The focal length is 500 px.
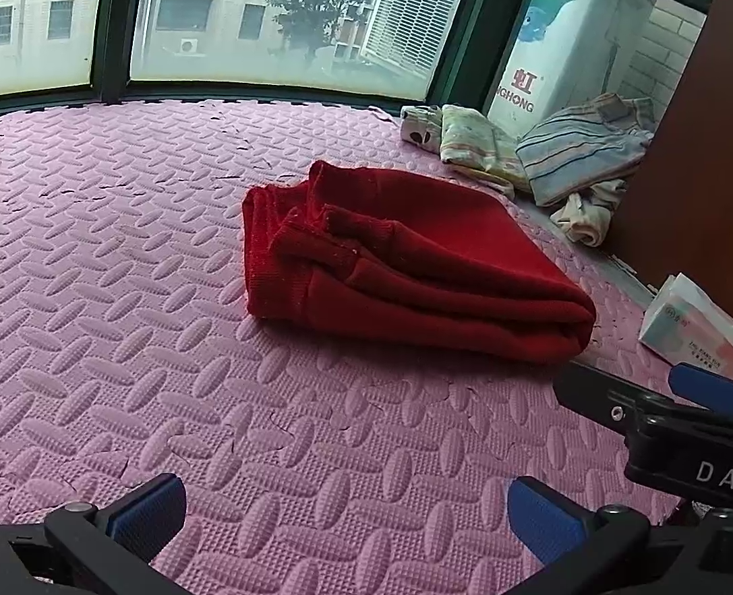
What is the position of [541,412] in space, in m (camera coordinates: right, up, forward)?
(0.116, -0.073, 0.311)

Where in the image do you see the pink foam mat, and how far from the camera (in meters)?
[75, 322], 0.268 meters

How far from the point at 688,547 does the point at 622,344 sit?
1.275ft

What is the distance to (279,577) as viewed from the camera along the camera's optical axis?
18.2 centimetres

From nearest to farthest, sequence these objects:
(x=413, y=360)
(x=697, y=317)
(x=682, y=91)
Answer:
(x=413, y=360) → (x=697, y=317) → (x=682, y=91)

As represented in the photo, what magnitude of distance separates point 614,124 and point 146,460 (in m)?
0.743

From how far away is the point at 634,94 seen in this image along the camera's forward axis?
1.100 m

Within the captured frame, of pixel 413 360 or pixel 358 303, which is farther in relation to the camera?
pixel 413 360

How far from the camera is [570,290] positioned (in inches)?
13.55

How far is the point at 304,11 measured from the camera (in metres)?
0.721

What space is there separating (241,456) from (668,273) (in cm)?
53.7

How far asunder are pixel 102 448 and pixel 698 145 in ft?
2.069

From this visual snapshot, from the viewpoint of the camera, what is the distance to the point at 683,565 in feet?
0.204

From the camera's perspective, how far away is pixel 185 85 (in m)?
0.688

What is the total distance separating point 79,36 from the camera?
0.561 m

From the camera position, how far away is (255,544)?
0.191 meters

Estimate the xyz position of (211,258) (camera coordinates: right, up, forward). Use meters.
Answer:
(-0.113, 0.030, 0.356)
